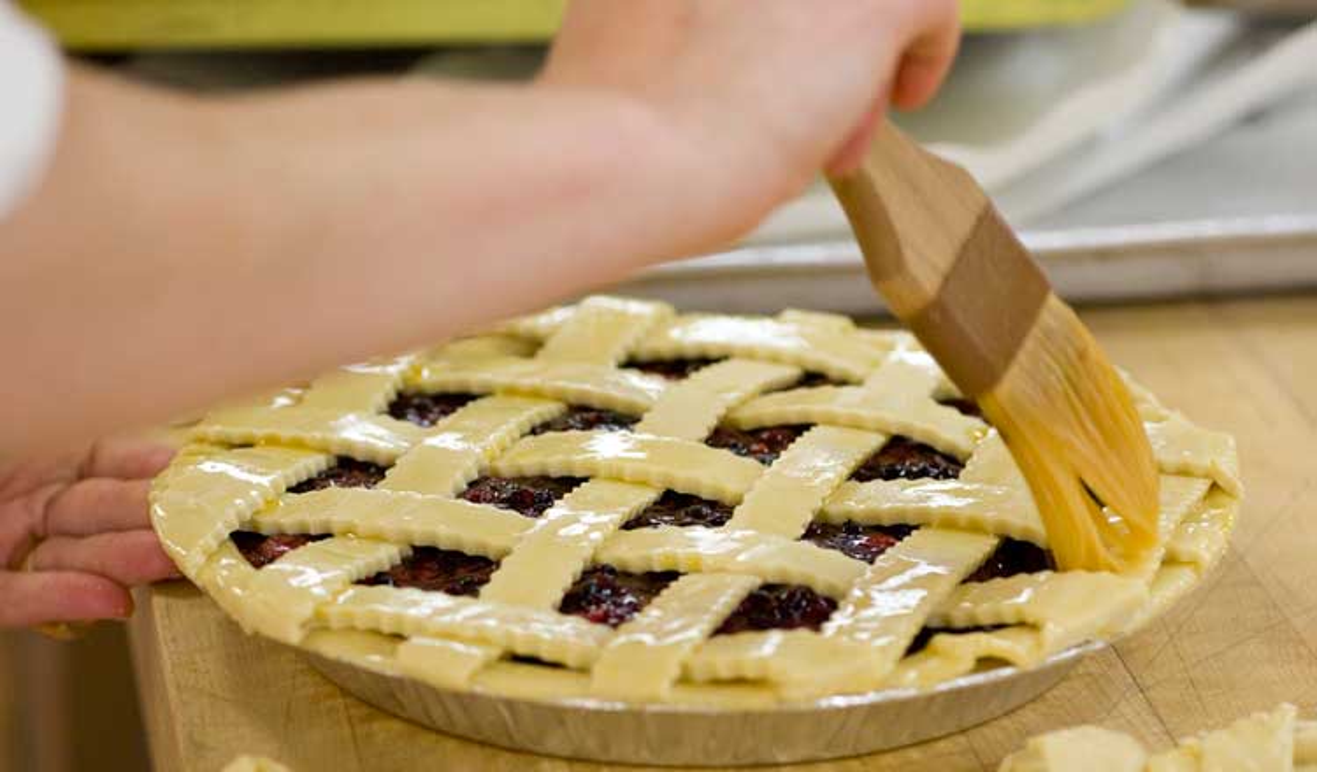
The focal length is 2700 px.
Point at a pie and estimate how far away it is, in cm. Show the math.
Location: (661, 516)
Edge pixels: (151, 499), (1231, 525)
Span in the image = √((1231 - 151)² + (525 - 499)²) = 1080 px
Real span ≈ 26.2 cm
Depth = focal length · real span / span in the image = 2700 · 26.2 / 1080 = 65.5 cm
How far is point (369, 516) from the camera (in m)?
0.651
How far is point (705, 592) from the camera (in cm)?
61.1
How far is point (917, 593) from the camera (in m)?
0.614
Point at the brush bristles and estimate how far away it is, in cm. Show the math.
Location: (1077, 446)
Edge pixels: (1038, 320), (1122, 572)
Span in the image = √((1122 - 1038)² + (572 - 320)²) = 266 px
Real span ≈ 6.2 cm
Depth = focal length · real span / span in the image = 2700 · 6.2 / 266 = 62.9 cm
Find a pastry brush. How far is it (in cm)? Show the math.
Location: (1007, 348)
Edge pixels: (873, 144), (1147, 555)
Span in the image = √((1147 - 873)² + (555 - 144)²) = 494 px
Real span ≈ 11.2 cm
Depth = focal length · real span / span in the image = 2700 · 11.2 / 494 = 61.2 cm
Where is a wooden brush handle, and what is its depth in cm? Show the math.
Location: (943, 258)
Edge pixels: (873, 142), (1007, 367)
Span in the image = √((1007 - 873)² + (367 - 142)²) = 262 px
Real span ≈ 5.8 cm
Depth = focal length · real span / span in the image = 2700 · 5.8 / 262 = 59.8 cm
